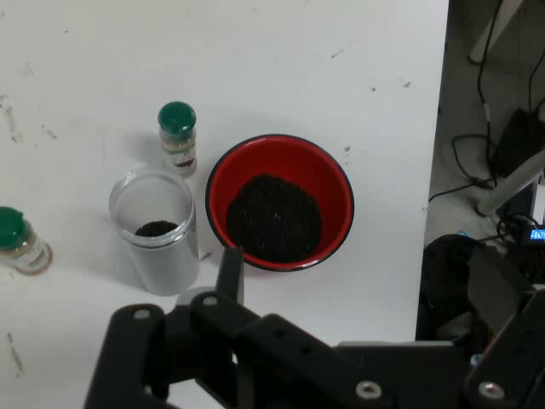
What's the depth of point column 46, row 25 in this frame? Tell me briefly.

65.5 centimeters.

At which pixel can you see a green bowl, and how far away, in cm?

I don't see a green bowl.

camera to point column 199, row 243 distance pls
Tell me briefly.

Depth: 56.8 centimeters.

